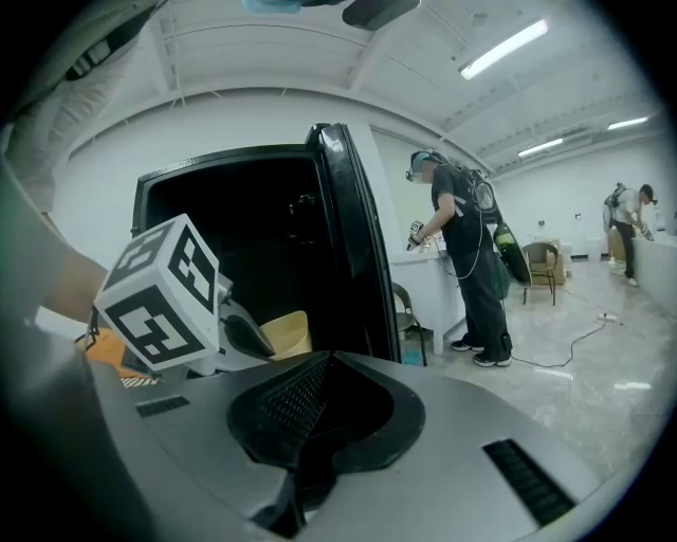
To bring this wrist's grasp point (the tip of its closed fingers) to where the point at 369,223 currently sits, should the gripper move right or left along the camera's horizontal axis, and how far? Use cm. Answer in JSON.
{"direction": "right", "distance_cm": 5.0}

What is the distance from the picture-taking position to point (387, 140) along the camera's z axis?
1.629 meters

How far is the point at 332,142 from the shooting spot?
0.686ft

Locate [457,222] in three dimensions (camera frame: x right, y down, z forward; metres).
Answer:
(0.694, -0.293, 0.783)

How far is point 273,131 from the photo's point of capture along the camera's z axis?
1026 millimetres

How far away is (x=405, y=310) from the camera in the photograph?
1.064 metres

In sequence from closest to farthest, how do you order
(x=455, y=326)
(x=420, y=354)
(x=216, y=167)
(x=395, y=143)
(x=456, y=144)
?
(x=216, y=167)
(x=420, y=354)
(x=455, y=326)
(x=395, y=143)
(x=456, y=144)

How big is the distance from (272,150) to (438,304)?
118.8cm

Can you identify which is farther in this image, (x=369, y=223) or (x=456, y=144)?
(x=456, y=144)

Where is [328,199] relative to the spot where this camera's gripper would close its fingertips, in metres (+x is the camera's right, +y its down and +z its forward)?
(-0.008, -0.171, 0.137)

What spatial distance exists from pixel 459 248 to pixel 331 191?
94.6 cm

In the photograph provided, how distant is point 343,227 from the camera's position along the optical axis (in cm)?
23.3

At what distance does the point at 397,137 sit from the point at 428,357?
8.398 feet

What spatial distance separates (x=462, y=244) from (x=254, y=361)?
42.71 inches

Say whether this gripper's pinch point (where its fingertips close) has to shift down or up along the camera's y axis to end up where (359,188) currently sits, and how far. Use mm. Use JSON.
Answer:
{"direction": "up", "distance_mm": 169}

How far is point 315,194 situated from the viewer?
264 mm

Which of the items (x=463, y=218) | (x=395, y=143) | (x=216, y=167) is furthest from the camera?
(x=395, y=143)

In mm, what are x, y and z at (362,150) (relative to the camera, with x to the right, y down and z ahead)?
(241, -1210, 1350)

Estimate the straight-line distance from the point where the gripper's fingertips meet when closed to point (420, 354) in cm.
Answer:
123.1

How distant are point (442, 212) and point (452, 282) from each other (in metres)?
0.564

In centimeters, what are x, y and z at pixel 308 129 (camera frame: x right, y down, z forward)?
(-26.4, -128.6, 114.1)

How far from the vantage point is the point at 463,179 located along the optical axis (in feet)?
2.388

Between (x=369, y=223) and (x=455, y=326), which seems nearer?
(x=369, y=223)

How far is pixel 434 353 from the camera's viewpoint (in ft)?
3.337

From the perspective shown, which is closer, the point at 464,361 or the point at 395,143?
the point at 464,361

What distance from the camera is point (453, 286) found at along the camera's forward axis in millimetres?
1071
